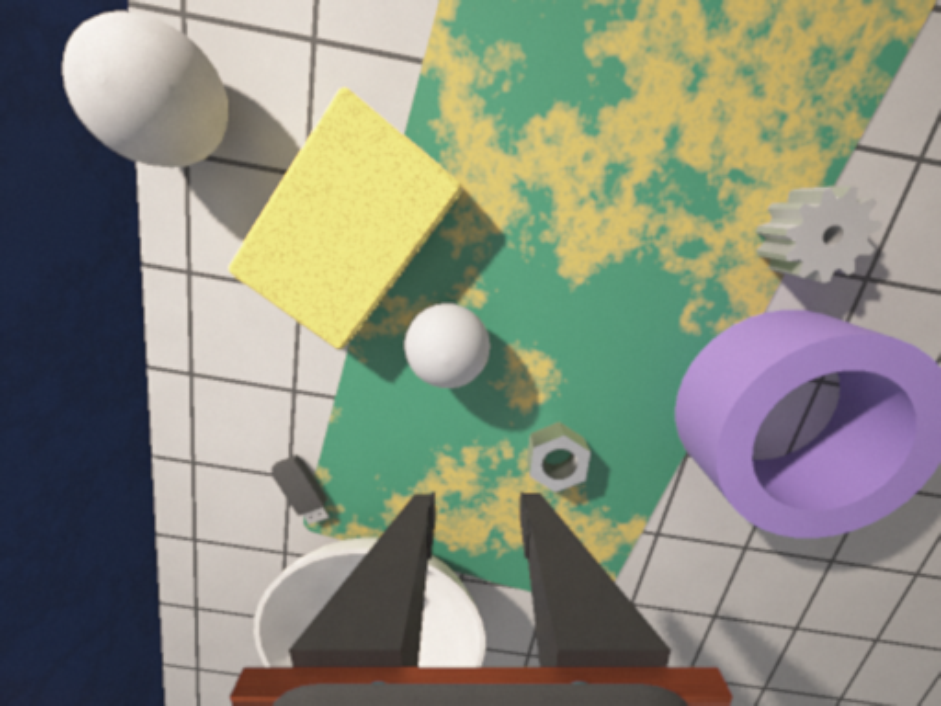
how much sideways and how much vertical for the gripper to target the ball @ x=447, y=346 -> left: 14 millimeters, then up: 20 millimeters
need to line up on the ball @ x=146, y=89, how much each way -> left: 124 millimeters, then up: 124 millimeters
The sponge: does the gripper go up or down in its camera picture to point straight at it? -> up
